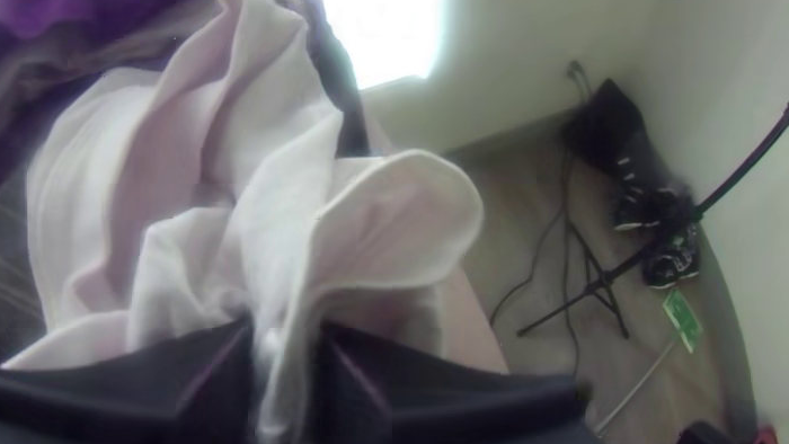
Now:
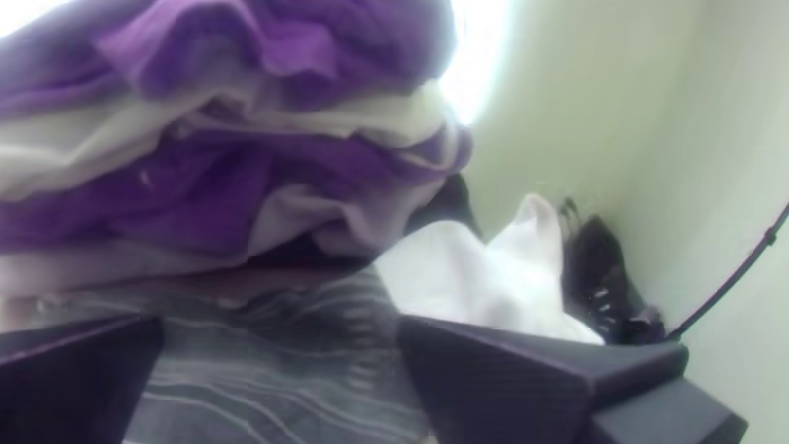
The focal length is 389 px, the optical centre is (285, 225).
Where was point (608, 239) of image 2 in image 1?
[626, 104]
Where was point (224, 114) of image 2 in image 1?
[46, 73]
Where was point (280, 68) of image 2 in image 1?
[35, 30]
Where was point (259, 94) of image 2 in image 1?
[62, 47]
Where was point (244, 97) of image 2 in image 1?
[43, 58]
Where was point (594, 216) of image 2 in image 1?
[606, 80]
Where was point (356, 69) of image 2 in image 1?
out of view
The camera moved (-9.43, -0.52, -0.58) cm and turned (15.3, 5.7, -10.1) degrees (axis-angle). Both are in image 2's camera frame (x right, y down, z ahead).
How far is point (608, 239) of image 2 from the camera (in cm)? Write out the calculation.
Same point in image 1: (626, 104)
Lens distortion: too large to triangulate
Depth by eye ≈ 115.6 cm
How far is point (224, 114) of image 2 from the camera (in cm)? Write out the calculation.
Same point in image 1: (46, 73)
Lens distortion: too large to triangulate
Depth by eye ≈ 16.3 cm
